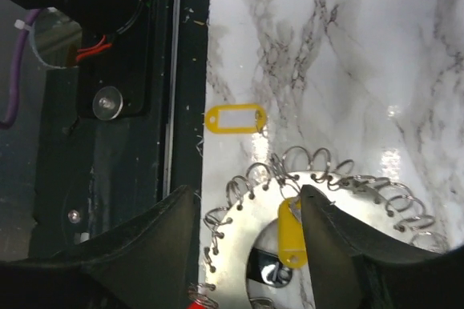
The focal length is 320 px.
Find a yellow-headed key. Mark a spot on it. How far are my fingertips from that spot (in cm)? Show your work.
Where the fingertips would meet: at (245, 193), depth ~ 14.9 cm
Yellow-headed key: at (291, 241), depth ~ 21.4 cm
Ahead = object depth - fingertip depth = 21.4 - 14.9 = 6.5 cm
Right of the fingertips ~ 2.8 cm
Down from the fingertips ~ 4.2 cm
Straight-line distance = sqrt(ahead**2 + right**2 + down**2) = sqrt(6.5**2 + 2.8**2 + 4.2**2) = 8.2 cm
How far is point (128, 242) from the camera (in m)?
0.083
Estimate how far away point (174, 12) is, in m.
0.287
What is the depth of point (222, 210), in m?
0.237
